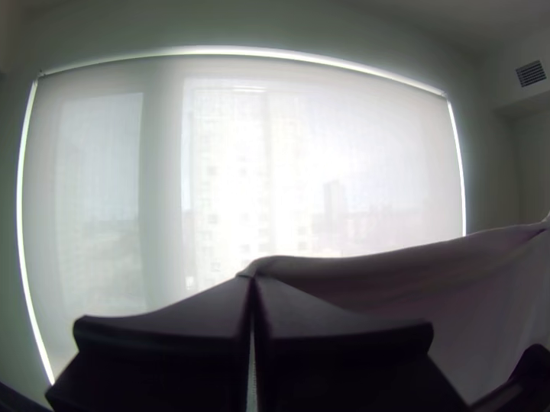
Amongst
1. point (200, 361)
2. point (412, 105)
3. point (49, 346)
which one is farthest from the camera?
point (412, 105)

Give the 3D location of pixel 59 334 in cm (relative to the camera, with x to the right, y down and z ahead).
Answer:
(-76.5, 46.8, 62.6)

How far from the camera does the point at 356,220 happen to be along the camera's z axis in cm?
90.1

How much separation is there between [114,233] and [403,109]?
3.894ft

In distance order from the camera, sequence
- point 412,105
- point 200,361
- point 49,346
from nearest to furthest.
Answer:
1. point 200,361
2. point 49,346
3. point 412,105

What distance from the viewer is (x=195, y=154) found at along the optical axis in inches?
30.69

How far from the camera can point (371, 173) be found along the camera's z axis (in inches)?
36.23

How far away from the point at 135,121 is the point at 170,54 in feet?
0.892

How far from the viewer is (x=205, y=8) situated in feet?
2.522

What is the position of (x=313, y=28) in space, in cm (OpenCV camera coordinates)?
(16.8, -69.8, 86.1)

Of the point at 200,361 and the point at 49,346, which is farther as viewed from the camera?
the point at 49,346

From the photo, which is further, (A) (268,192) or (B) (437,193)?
(B) (437,193)

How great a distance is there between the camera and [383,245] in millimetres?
928

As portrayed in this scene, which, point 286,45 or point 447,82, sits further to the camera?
point 447,82

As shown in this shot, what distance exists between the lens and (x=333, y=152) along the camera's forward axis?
885 millimetres

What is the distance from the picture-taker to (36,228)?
2.082 feet

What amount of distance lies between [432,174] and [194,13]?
1164 mm

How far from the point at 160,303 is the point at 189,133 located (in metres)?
0.551

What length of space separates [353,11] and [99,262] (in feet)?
4.644

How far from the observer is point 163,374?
0.118 ft

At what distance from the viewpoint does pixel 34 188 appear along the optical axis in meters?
0.637

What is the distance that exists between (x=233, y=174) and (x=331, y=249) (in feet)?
1.350

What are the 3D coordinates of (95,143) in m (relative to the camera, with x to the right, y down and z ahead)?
(-0.580, -0.212, 0.700)
